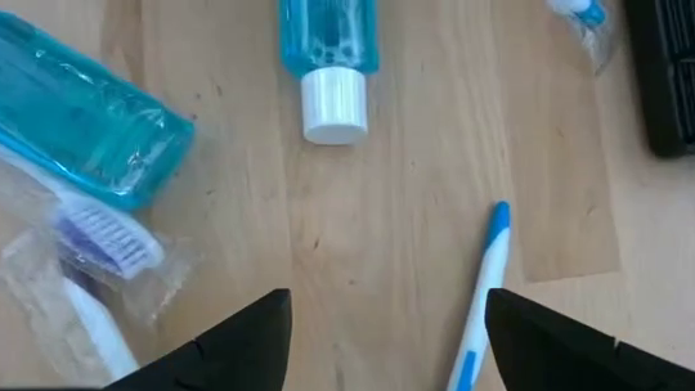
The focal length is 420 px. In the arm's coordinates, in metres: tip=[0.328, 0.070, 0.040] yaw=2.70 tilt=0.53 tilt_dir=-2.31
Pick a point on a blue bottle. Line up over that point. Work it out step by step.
Blue bottle: at (50, 109)
Where the gripper would land: (357, 301)
Error right in the picture: about -0.096 m
Error up in the picture: about 0.055 m
Picture right, in the arm's axes = (cos(yaw), sin(yaw)) = (cos(2.70), sin(2.70)) = (-0.904, 0.427)
Picture up, in the arm's axes = (-sin(yaw), cos(yaw)) = (-0.427, -0.904)
Move = error right * picture right + error up * picture up = -0.096 * (-0.904, 0.427) + 0.055 * (-0.427, -0.904) = (0.063, -0.091) m
Goal = tip + move = (0.328, 0.070) + (0.063, -0.091) = (0.391, -0.021) m
Distance to move = sqrt(0.063^2 + (-0.091)^2) = 0.111 m
Lined up before the move (within 0.02 m)? 0.111 >= 0.02, so no
